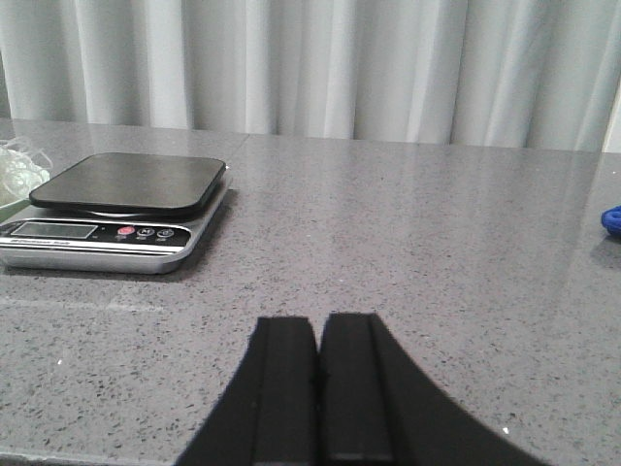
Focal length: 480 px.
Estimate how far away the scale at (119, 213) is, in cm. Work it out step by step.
Physical size ≈ 15.0 cm
Edge pixels: (25, 207), (211, 217)
Size in pixels = sqrt((211 - 25)^2 + (217 - 207)^2) = 186 px
Distance = focal length * physical size / size in pixels = 480 * 15.0 / 186 = 38.7 cm
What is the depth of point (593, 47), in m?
0.721
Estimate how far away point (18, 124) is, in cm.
76.1
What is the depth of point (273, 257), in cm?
38.0
